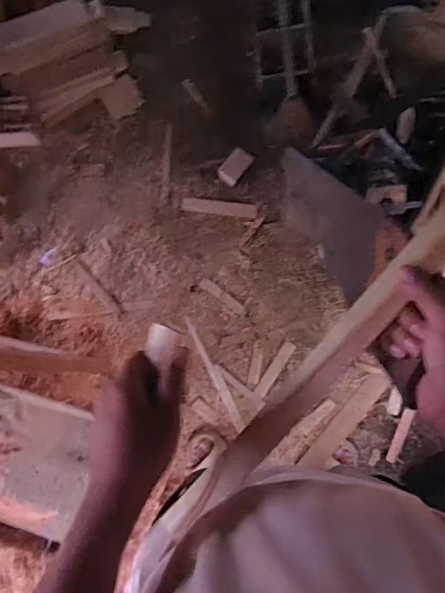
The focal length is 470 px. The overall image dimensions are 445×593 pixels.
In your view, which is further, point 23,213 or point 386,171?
point 23,213

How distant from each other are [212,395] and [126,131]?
833 mm

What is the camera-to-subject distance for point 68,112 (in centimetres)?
143.0

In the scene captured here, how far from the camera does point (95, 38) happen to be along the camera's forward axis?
4.476 ft

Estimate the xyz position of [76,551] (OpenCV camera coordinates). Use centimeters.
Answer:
(-11.7, 20.4, 37.9)

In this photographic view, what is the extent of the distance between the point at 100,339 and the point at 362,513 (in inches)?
42.06

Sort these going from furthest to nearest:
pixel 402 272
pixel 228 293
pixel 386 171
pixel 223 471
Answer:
1. pixel 228 293
2. pixel 386 171
3. pixel 223 471
4. pixel 402 272

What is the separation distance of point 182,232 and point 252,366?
1.446 ft

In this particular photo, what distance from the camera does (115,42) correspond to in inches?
54.11

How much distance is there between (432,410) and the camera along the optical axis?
0.392 metres

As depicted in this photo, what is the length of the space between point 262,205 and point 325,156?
284 millimetres

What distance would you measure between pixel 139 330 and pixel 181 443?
0.327 meters

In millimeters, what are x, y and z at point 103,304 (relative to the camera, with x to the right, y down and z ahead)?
(-344, 23, 1363)

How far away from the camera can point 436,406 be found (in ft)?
1.278

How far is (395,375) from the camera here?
0.440 meters

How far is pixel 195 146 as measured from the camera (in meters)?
1.465

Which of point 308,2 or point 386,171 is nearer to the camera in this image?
point 386,171

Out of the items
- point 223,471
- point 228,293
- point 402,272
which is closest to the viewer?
point 402,272

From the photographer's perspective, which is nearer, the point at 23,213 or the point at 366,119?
the point at 366,119

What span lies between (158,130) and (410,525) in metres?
1.311

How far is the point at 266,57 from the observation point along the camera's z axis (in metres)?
1.322

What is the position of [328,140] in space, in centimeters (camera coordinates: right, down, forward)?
(25.8, -38.1, 115.7)

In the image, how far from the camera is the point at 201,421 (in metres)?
1.286
